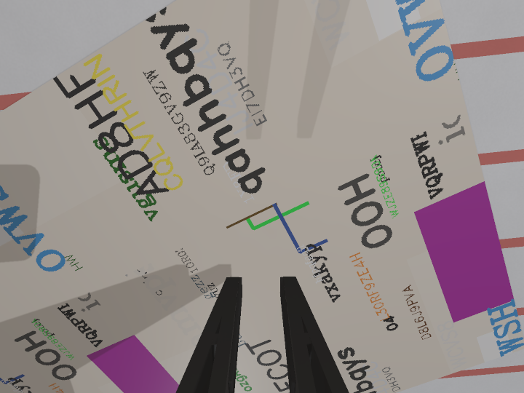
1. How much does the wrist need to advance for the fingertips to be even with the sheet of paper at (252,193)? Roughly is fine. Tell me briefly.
26 mm more.
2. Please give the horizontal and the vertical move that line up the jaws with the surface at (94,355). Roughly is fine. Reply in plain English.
84 mm to the left and 63 mm down, then it's aligned.
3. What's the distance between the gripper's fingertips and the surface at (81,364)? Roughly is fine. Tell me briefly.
118 mm away.
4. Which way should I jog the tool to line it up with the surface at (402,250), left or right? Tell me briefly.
Right, as far as I can tell.
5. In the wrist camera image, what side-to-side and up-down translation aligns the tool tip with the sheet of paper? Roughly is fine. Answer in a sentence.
3 mm to the left and 24 mm up should do it.
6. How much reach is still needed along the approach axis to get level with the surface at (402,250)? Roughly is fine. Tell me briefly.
Close to 27 mm.
